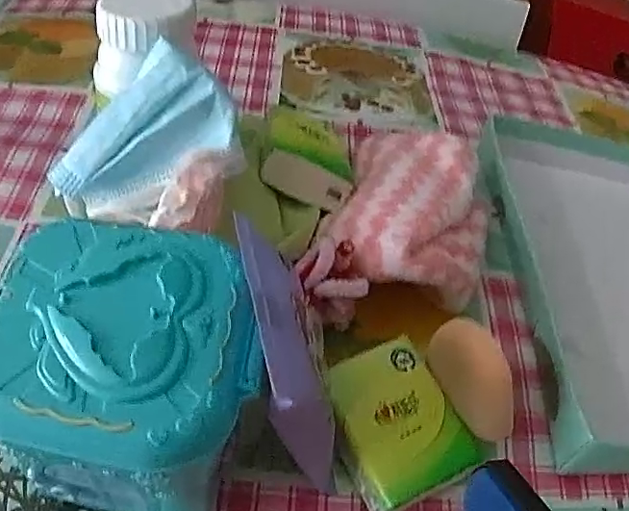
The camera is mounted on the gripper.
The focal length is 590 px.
1. What distance separates pixel (x=219, y=115) from pixel (x=320, y=398)? In centimetres, please. Number only.
14.2
2. What distance separates pixel (x=448, y=179) from pixel (x=616, y=448)? In centimetres, please. Number only.
16.0
3. What distance separates pixel (x=40, y=446) from pixel (x=302, y=145)? In centimetres, please. Number only.
20.7
4. Compare the depth of pixel (x=219, y=115) and pixel (x=320, y=398). Which is farther?
pixel (x=219, y=115)
5. How far off is pixel (x=40, y=446) from whoever took this picture? In centimetres, please. Number only.
13.7
6. How far does the camera sit from pixel (x=41, y=231)? In centimetres, please. Number only.
17.8
